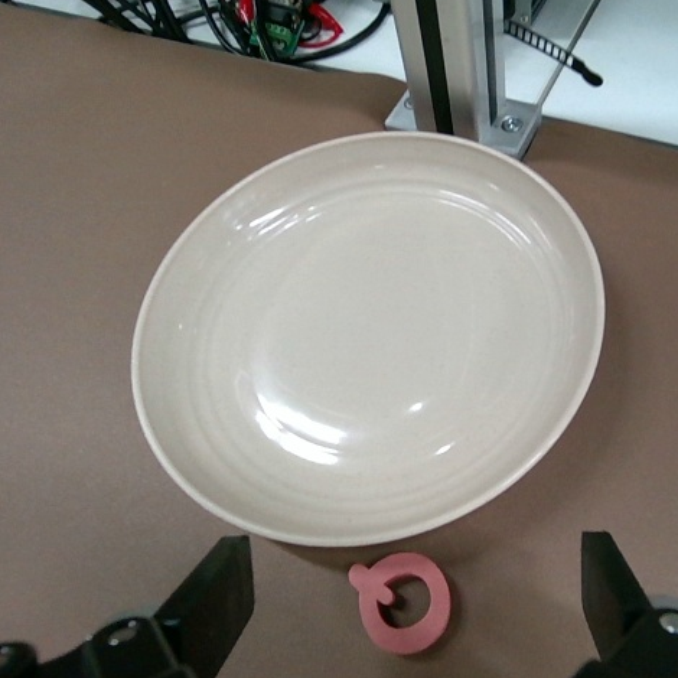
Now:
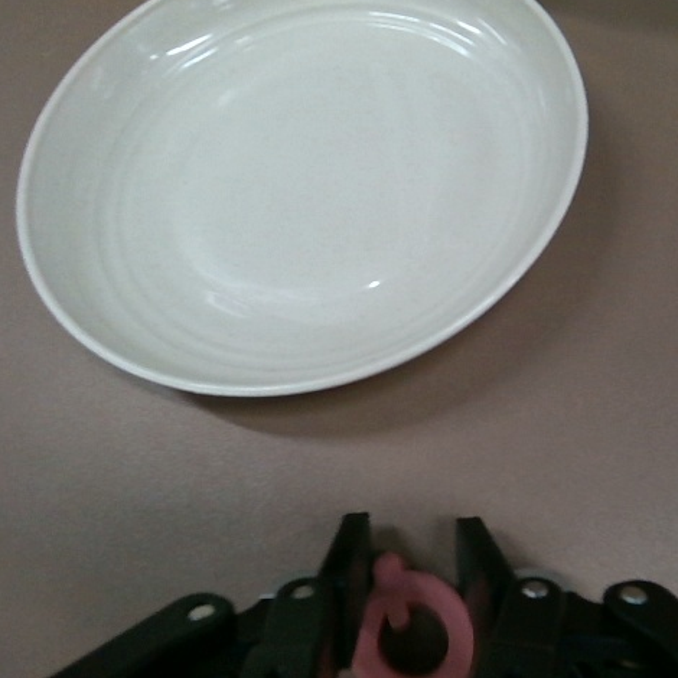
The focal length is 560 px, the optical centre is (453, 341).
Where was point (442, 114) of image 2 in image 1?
[477, 276]
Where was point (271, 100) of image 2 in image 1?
[336, 257]
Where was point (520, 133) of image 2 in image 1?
[542, 298]
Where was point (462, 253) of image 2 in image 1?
[492, 402]
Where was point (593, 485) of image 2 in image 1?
hidden
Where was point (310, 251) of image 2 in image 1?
[366, 394]
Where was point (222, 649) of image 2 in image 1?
on the gripper
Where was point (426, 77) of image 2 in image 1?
[465, 243]
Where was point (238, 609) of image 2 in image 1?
on the gripper
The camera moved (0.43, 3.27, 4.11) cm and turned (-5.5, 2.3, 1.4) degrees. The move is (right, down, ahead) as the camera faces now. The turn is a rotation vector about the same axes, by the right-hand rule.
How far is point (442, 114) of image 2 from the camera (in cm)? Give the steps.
In image 1: (477, 276)
Lens distortion: small
With the camera's turn undone = (477, 276) rotated by (5.5, -2.3, -1.4) degrees = (452, 221)
Parallax in y = 221 - 114 = 107 px
Pixels from centre = 221 - 341 = -120 px
Depth = (focal length × move down - pixels from centre × move ahead) / parallax = (560 × 3.27 - (-120) × 4.11) / 107 = (1831.2 - (-493.2)) / 107 = 2324.4 / 107 = 21.7 cm
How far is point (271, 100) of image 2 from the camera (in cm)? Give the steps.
In image 1: (336, 257)
Lens distortion: small
With the camera's turn undone = (336, 257) rotated by (5.5, -2.3, -1.4) degrees = (307, 203)
Parallax in y = 203 - 100 = 103 px
Pixels from centre = 203 - 341 = -138 px
Depth = (focal length × move down - pixels from centre × move ahead) / parallax = (560 × 3.27 - (-138) × 4.11) / 103 = (1831.2 - (-567.18)) / 103 = 2398.38 / 103 = 23.3 cm
